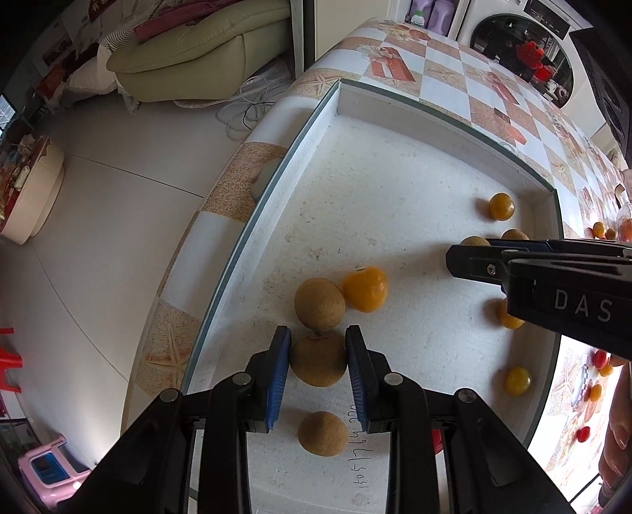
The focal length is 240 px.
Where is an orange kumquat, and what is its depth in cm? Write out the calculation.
Pixel: (365, 289)
Edge pixels: (345, 298), (387, 282)
Size in the image = sqrt((387 - 345)^2 + (298 - 282)^2) = 45 px
Physical size: about 2.3 cm
Distance from the camera = focal length * physical size / size in the image = 240 * 2.3 / 45 = 12.3 cm
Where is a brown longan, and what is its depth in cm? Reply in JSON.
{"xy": [318, 360], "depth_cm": 10.5}
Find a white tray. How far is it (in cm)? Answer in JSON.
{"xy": [395, 119], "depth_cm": 16.0}
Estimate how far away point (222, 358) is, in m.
0.128
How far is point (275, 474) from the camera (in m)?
0.110
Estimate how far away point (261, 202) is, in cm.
11.6
